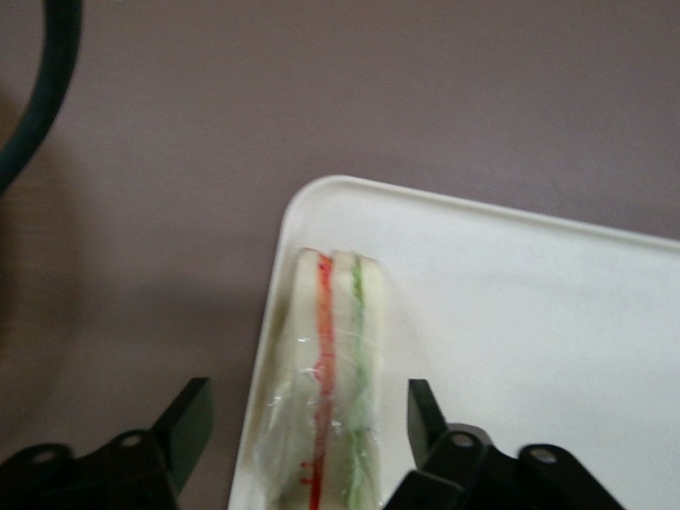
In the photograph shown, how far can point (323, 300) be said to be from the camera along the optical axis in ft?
0.74

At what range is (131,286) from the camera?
0.877ft

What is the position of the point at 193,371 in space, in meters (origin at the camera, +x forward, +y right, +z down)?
(0.267, -0.097, 0.072)

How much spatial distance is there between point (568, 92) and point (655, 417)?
0.20 meters

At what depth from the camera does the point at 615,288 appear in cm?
24.7

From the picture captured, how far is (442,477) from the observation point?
0.09 meters

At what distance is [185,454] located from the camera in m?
0.13

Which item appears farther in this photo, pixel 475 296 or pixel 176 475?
pixel 475 296

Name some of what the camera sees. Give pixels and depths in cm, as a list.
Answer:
- sandwich (329, 373): 19.6 cm

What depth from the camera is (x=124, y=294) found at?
268 millimetres

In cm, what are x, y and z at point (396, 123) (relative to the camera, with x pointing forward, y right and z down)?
(25.5, 3.3, -8.5)

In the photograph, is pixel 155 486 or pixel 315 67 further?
pixel 315 67

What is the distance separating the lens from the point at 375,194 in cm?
25.3

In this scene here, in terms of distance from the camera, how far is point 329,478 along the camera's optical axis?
0.532 ft

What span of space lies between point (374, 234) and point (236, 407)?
14.3 centimetres

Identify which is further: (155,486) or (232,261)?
(232,261)

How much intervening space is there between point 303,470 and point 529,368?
0.517 ft

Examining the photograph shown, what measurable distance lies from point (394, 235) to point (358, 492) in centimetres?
14.3
